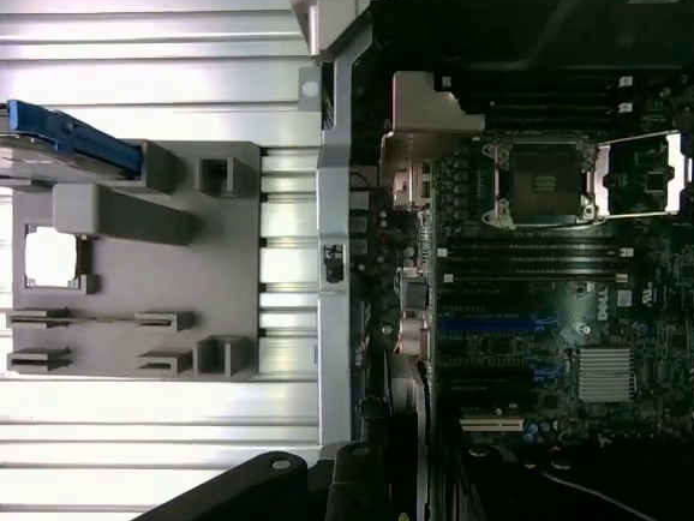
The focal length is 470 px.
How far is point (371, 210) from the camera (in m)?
0.381
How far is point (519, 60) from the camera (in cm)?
37.6
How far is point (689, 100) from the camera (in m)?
0.386
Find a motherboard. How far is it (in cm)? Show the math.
Position in the image: (572, 269)
Edges: (570, 135), (578, 441)
Apparent size = √((578 - 570)² + (441 - 135)²) = 306 px
True size ≈ 25.5 cm
Depth = focal length × true size / apparent size = 470 × 25.5 / 306 = 39.2 cm
